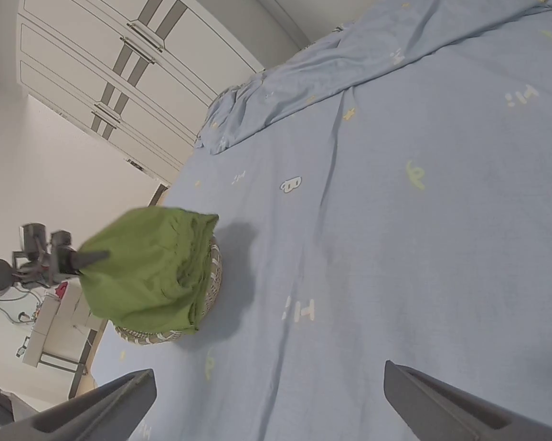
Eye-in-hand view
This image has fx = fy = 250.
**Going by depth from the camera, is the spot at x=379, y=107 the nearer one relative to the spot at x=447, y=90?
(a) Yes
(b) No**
(b) No

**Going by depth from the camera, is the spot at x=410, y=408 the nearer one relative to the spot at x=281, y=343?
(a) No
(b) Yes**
(b) Yes

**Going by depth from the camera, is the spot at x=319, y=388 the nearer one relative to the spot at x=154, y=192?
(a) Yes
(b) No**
(a) Yes

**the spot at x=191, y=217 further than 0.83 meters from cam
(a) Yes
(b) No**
(b) No

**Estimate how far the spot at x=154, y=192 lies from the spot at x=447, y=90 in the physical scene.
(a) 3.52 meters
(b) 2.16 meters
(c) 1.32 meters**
(a) 3.52 meters

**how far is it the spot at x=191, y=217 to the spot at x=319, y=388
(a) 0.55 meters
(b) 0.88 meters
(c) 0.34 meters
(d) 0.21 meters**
(c) 0.34 meters

